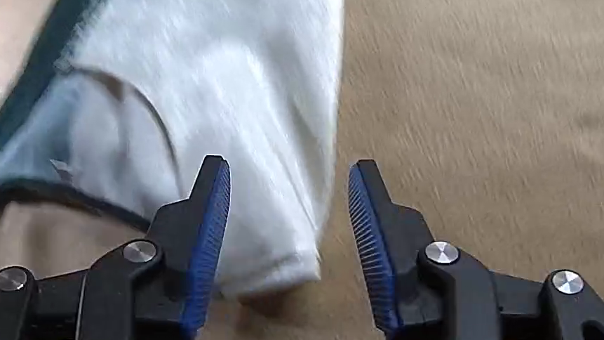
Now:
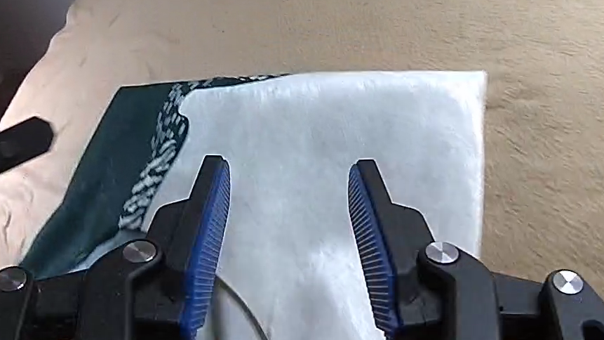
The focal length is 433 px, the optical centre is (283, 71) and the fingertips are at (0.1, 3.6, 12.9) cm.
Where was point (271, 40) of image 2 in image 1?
out of view
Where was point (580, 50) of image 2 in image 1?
out of view
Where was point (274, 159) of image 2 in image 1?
out of view
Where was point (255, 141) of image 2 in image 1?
out of view
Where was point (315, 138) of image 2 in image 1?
out of view
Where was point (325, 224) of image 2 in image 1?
[211, 34]
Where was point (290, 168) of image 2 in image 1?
out of view
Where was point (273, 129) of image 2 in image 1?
out of view
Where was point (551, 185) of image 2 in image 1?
out of view
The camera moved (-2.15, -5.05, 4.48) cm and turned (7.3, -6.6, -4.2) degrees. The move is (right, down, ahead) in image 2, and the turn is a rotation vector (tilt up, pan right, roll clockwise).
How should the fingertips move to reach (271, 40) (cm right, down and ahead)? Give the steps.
Same point in image 1: out of view, so can't triangulate
Depth ≈ 29.0 cm
Right of the camera = (x − centre x) × depth ÷ focal length = (271 − 283) × 29.0 ÷ 433 = -0.8 cm
Down from the camera = (y − centre y) × depth ÷ focal length = (40 − 71) × 29.0 ÷ 433 = -2.1 cm
From the fingertips = (right, down, depth) − fingertips = (-0.8, -2.1, 29.0) − (0.1, 3.6, 12.9) = (-0.9, -5.7, 16.1) cm
Between the fingers? no
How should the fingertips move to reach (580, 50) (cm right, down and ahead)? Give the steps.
Same point in image 1: out of view, so can't triangulate
Depth ≈ 16.3 cm
Right of the camera ≈ 13.5 cm
Down from the camera ≈ -1.0 cm
From the fingertips = (right, down, depth) − fingertips = (13.5, -1.0, 16.3) − (0.1, 3.6, 12.9) = (13.4, -4.6, 3.4) cm
Between the fingers? no
